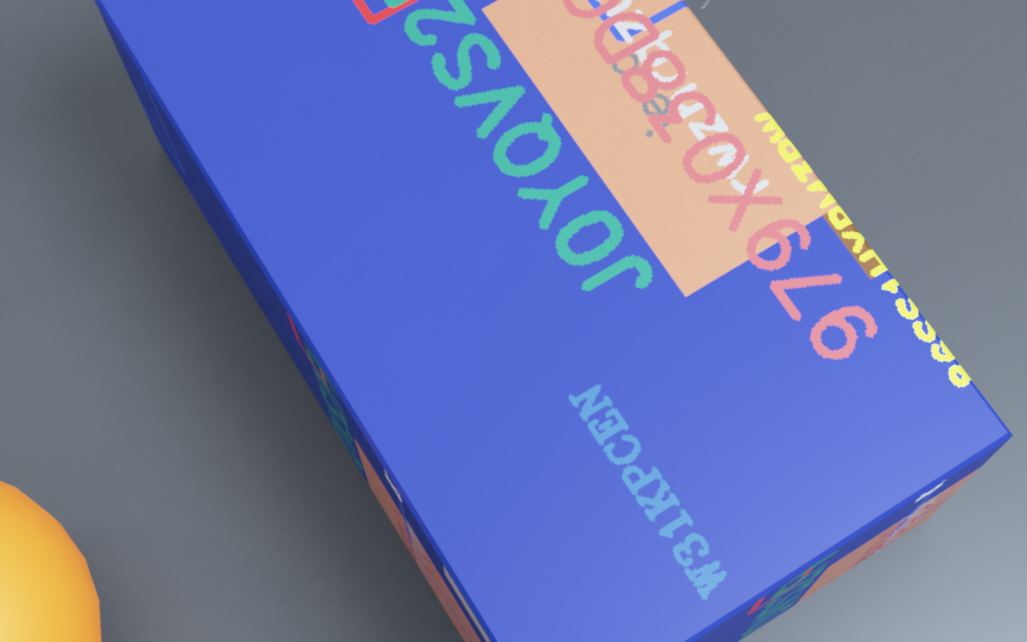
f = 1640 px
Q: How far away from the viewer does the point at (837, 190) sit?
A) 22.5 centimetres
B) 35.7 centimetres
A: B) 35.7 centimetres
Q: How far away from the viewer does the point at (679, 42) sit?
A) 5.9 centimetres
B) 17.4 centimetres
C) 10.1 centimetres
D) 30.0 centimetres
A: D) 30.0 centimetres
Q: How far away from the viewer does the point at (121, 4) sit?
A) 43.8 centimetres
B) 30.2 centimetres
A: B) 30.2 centimetres
Q: How far away from the viewer does the point at (614, 39) sit?
A) 10.2 centimetres
B) 17.5 centimetres
C) 30.0 centimetres
D) 51.3 centimetres
A: C) 30.0 centimetres
Q: How far away from the viewer does the point at (629, 229) sit?
A) 28.7 centimetres
B) 147.1 centimetres
C) 85.3 centimetres
D) 49.5 centimetres
A: A) 28.7 centimetres
